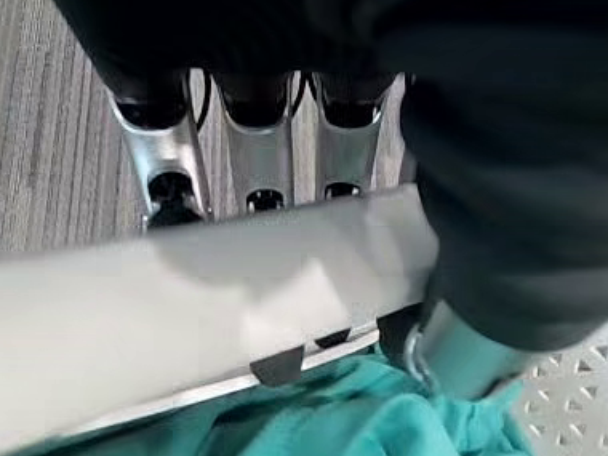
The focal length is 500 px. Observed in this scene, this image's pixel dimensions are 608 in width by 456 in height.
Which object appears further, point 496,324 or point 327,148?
point 327,148

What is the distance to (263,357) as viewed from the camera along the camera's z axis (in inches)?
3.86

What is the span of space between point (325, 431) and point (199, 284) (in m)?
0.06

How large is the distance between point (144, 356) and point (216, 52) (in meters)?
0.05

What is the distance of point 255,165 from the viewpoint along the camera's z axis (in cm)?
14.0

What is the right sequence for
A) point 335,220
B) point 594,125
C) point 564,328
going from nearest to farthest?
point 594,125, point 564,328, point 335,220

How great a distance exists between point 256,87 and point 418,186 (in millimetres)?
55

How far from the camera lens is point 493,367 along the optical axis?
0.297ft

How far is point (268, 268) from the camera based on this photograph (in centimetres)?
9.4

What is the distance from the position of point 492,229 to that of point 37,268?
7.1 centimetres

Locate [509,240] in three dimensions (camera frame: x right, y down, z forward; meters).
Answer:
(0.025, 0.002, 0.062)

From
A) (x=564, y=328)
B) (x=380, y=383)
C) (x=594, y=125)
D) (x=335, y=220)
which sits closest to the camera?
(x=594, y=125)

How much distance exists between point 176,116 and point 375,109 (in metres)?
0.04

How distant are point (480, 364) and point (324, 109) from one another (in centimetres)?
6.2

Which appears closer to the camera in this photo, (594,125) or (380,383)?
(594,125)

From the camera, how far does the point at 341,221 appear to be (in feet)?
0.33

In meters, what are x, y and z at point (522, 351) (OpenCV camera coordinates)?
(0.038, 0.021, 0.084)

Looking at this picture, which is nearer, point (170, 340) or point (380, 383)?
point (170, 340)

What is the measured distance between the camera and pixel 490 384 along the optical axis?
0.10m

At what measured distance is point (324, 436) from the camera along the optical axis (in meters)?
0.12

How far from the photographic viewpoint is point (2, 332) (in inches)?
3.08

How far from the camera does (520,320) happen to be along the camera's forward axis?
0.07 meters

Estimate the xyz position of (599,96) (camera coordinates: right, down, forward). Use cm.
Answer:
(2.5, -1.1, 4.3)
